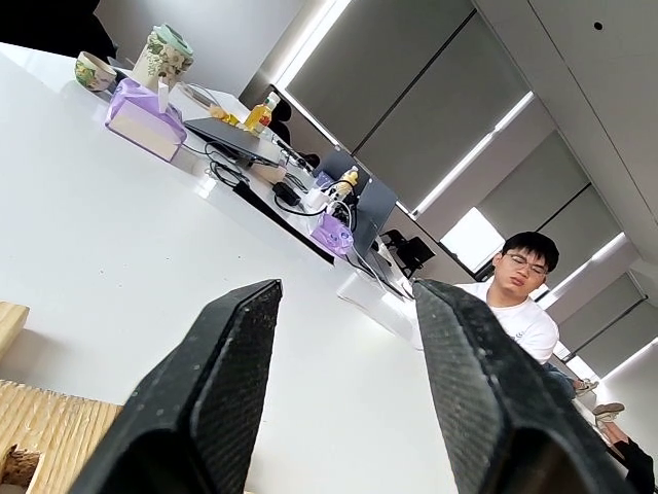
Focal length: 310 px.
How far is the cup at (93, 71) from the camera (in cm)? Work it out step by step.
Actual span ≈ 5.5 cm
Edges: (86, 88), (100, 59)
Span in the image = √((100 - 86)² + (88 - 59)²) = 32 px
Distance from the camera = focal length · actual span / span in the image = 310 · 5.5 / 32 = 53.3 cm
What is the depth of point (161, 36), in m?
0.619
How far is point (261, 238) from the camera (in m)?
0.575
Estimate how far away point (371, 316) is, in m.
0.686
